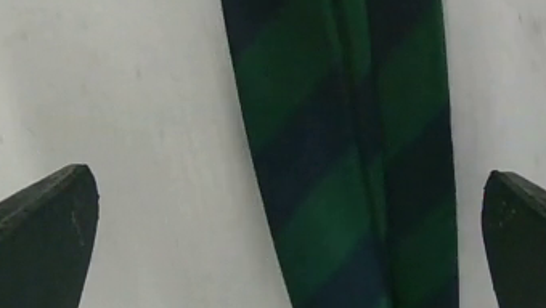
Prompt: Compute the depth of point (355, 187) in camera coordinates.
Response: I'd say 219 mm.

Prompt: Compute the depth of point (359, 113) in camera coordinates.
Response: I'd say 212 mm.

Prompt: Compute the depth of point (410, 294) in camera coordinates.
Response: I'd say 244 mm.

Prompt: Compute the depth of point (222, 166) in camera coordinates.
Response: I'd say 231 mm.

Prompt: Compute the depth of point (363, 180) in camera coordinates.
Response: I'd say 220 mm.

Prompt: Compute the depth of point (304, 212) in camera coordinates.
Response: I'd say 223 mm.

